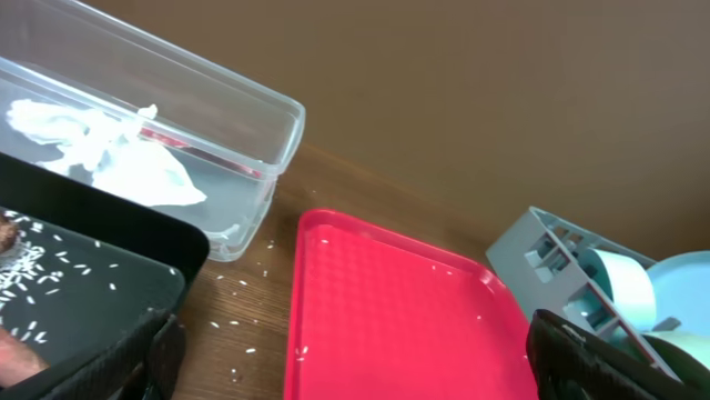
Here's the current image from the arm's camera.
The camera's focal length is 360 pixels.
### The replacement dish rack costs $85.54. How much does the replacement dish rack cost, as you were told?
$85.54

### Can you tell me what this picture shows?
It shows a red tray on a table between a clear plastic container and black tray on the left and a grey rack holding dishes on the right.

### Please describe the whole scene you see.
A red tray sits in the middle of a brown wooden surface, with small white bits scattered around it. On the left are a clear plastic container with crumpled white material inside and a black tray holding more white bits. On the right, a grey rack holds pale dishes, and dark gripper fingers reach in from the lower edges.

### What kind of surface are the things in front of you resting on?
They are on a brown wooden surface.

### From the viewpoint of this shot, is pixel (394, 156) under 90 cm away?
yep

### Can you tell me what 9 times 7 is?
63

